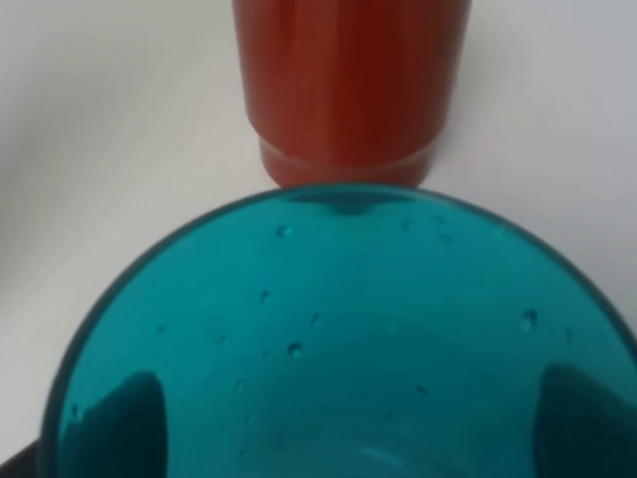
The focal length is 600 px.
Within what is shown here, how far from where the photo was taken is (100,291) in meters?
0.20

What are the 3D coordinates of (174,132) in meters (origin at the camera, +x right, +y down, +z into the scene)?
(-0.060, -0.044, 0.256)

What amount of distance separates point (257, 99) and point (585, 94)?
0.522 ft

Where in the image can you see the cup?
(338, 339)

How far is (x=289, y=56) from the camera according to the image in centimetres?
18.2

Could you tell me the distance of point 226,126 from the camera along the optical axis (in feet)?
0.85

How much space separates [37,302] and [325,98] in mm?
112

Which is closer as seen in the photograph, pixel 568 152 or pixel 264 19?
pixel 264 19

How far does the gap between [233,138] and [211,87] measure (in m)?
0.04

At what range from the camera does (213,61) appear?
29.5 centimetres

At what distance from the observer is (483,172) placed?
0.24 metres

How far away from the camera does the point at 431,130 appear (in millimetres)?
212

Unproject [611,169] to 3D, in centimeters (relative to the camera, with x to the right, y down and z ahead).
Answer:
(11.6, -2.6, 24.0)

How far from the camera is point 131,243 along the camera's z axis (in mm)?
213

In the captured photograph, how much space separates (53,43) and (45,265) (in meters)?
0.15

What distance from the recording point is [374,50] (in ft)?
0.57

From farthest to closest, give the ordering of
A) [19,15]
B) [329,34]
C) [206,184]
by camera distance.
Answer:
1. [19,15]
2. [206,184]
3. [329,34]
